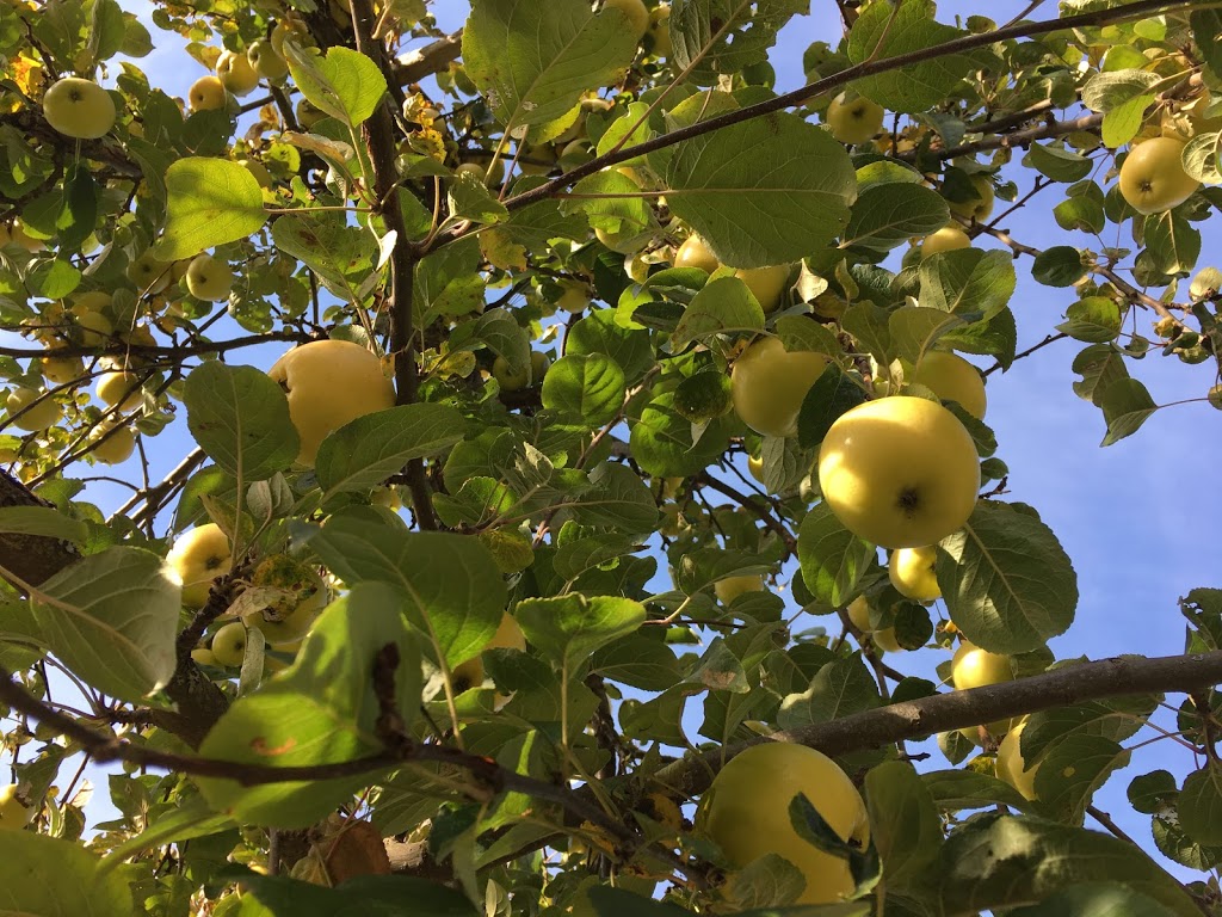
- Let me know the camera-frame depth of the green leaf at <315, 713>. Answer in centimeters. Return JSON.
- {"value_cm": 31.1}
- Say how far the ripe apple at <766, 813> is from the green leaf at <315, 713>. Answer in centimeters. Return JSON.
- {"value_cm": 22.8}
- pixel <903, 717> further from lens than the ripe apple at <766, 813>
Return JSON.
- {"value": true}
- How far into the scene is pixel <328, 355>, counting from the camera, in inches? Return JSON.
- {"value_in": 22.7}
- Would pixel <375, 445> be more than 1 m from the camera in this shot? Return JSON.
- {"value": false}
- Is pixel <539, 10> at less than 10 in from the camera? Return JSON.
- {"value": false}
